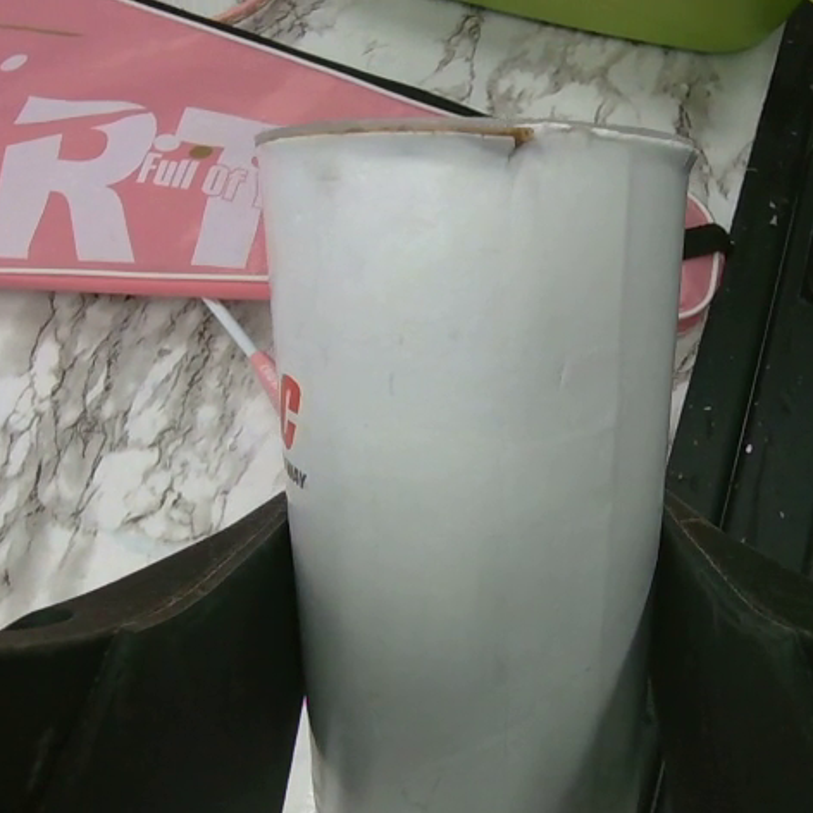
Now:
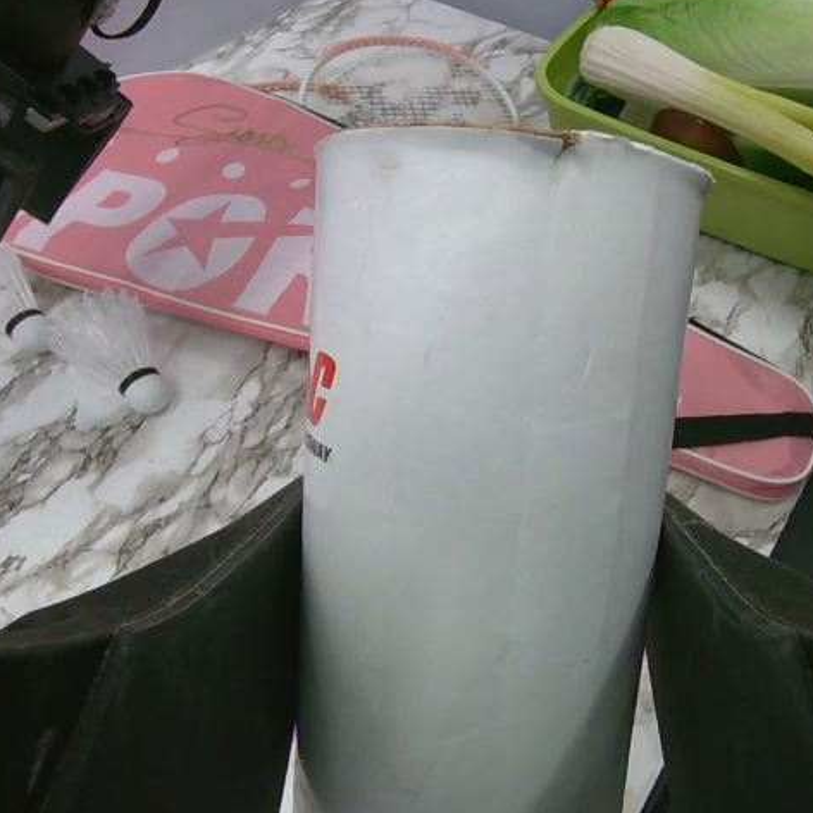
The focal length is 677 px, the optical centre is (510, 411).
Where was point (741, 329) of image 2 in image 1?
hidden
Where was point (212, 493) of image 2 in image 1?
[40, 493]
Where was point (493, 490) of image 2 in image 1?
moved
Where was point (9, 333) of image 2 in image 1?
out of view
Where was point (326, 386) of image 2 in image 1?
moved
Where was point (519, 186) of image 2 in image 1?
moved
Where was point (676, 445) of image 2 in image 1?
hidden
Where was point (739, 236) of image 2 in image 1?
[588, 19]
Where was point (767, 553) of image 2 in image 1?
[682, 394]
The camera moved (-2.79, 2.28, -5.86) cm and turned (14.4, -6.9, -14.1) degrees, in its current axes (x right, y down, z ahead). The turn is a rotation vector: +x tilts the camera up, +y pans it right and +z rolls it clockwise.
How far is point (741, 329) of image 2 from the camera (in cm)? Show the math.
Same point in image 1: hidden, so can't triangulate
Depth by eye ≈ 49.2 cm
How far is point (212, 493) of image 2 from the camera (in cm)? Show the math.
Same point in image 1: (40, 493)
Lens distortion: small
With the camera's turn undone = (40, 493) rotated by (-14.4, 6.9, 14.1) degrees = (110, 553)
Parallax in x = 110 - 212 = -102 px
Pixels from centre = 110 - 510 = -400 px
Depth = (focal length * move right - pixels from centre * move ahead) / parallax = (677 * (-2.79) - (-400) * (-5.86)) / (-102) = (-1888.83 - 2344) / (-102) = -4232.83 / (-102) = 41.5 cm
